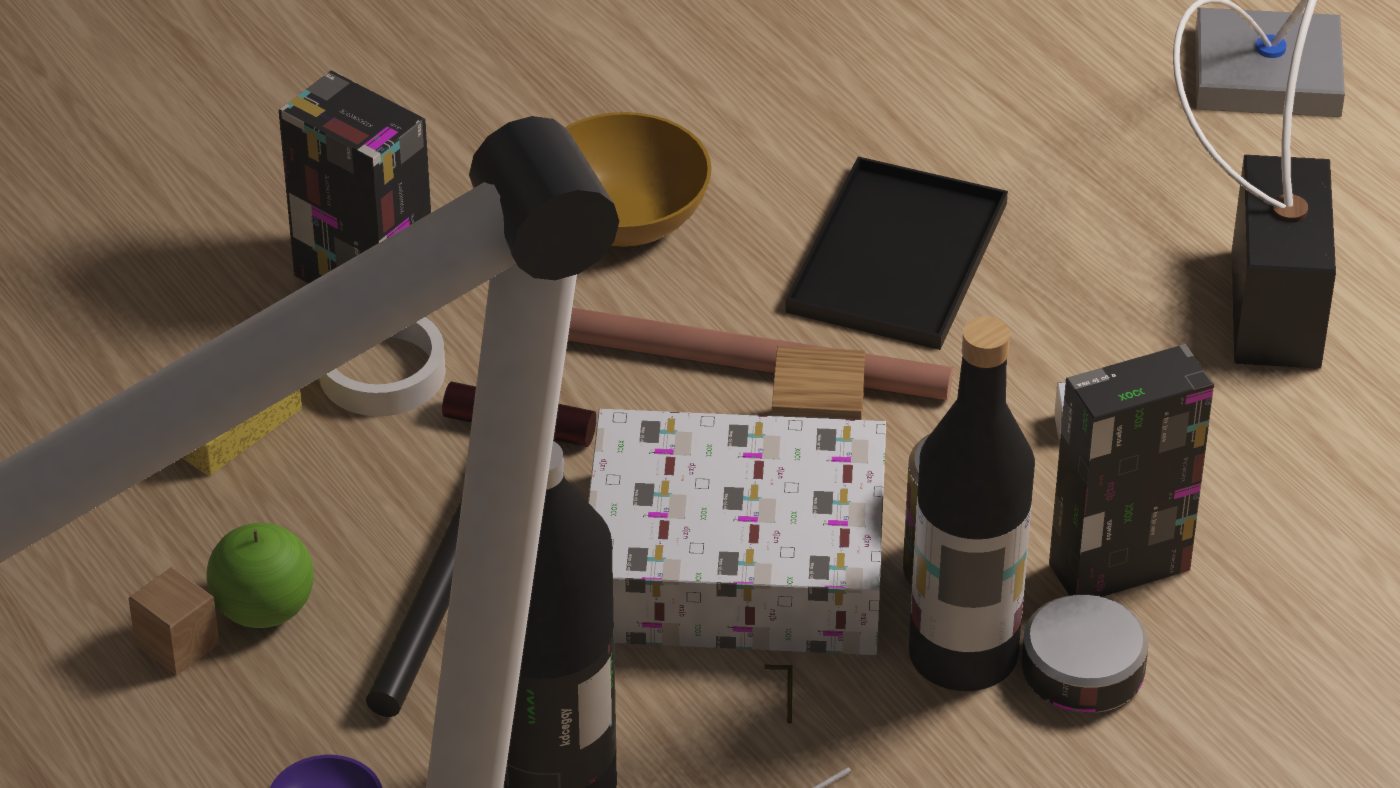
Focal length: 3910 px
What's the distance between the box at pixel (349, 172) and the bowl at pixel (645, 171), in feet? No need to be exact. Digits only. 1
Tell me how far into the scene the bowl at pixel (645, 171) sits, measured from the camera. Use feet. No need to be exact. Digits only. 10
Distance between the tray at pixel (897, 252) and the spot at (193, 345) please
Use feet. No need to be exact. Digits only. 2
